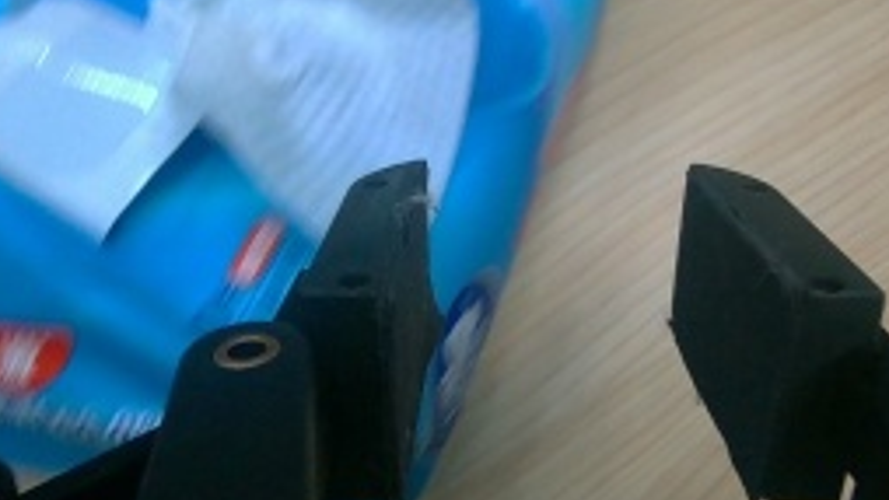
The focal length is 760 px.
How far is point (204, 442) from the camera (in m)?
0.060
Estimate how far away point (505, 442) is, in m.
0.170
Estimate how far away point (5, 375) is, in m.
0.131
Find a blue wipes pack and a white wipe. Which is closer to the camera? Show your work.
Blue wipes pack: pixel (8, 281), depth ≈ 12.7 cm
White wipe: pixel (323, 8), depth ≈ 15.8 cm
Comparison: 12.7 < 15.8
Answer: blue wipes pack
